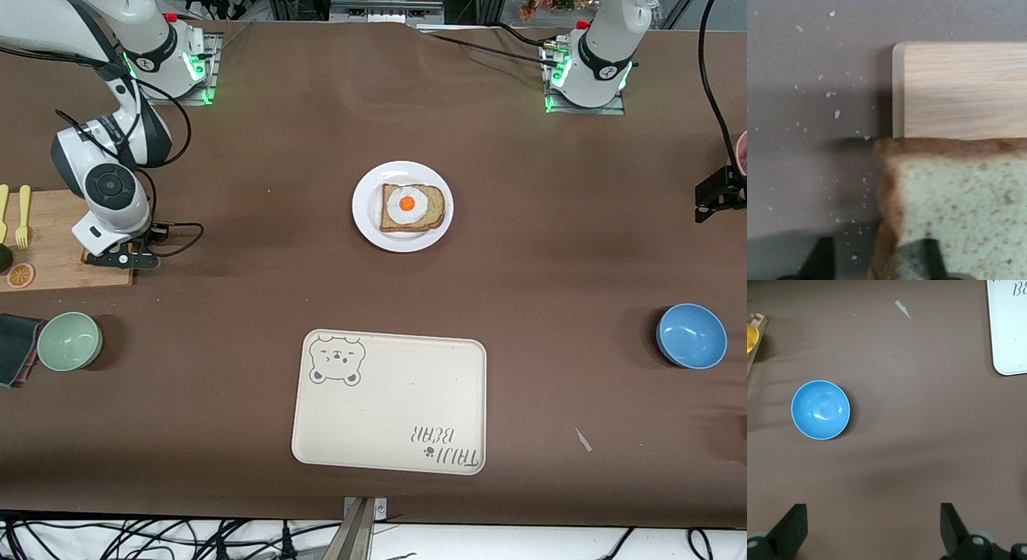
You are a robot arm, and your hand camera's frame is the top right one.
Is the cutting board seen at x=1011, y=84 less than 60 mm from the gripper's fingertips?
no
